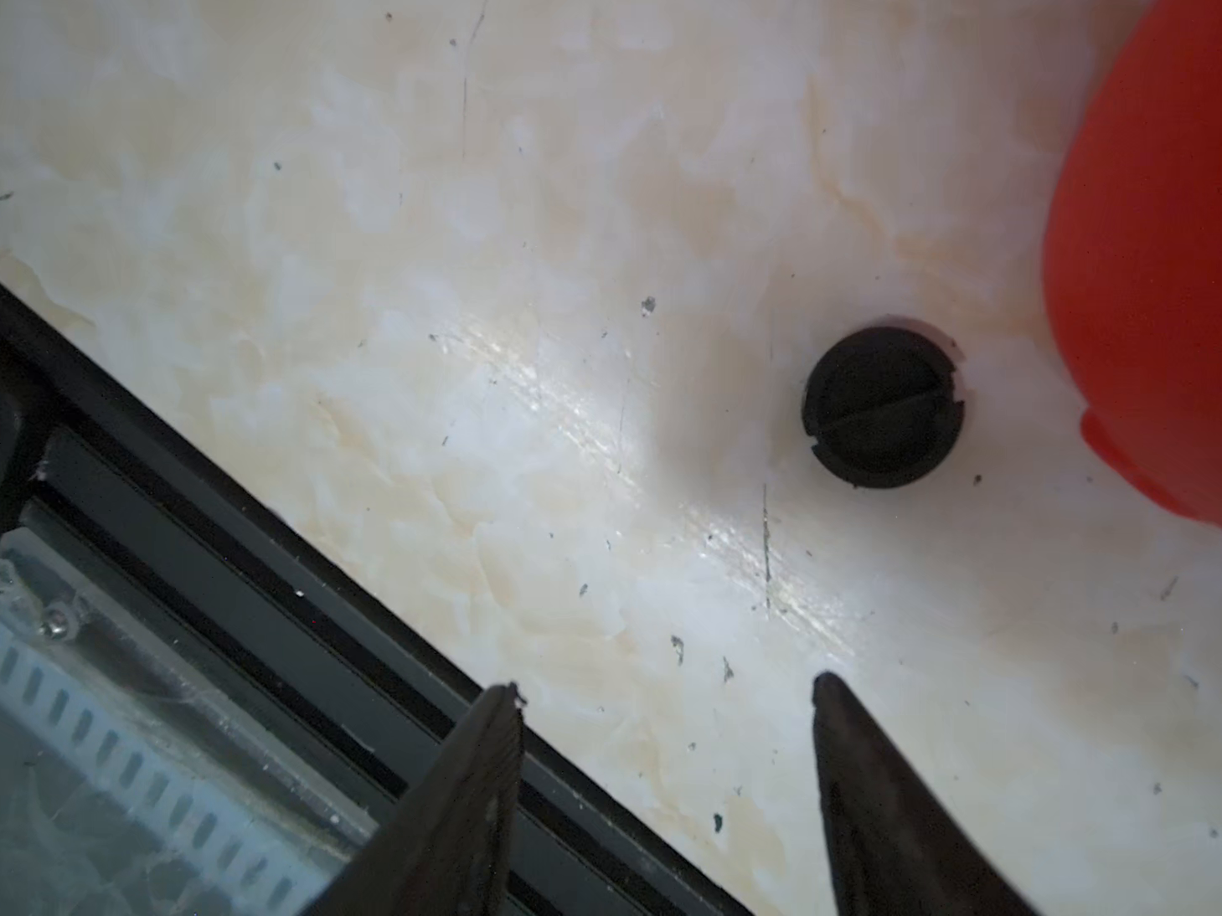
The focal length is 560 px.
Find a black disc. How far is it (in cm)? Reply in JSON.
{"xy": [882, 415], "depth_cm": 13.1}
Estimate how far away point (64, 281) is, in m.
0.169
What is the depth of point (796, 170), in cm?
13.0
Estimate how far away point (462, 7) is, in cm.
13.5
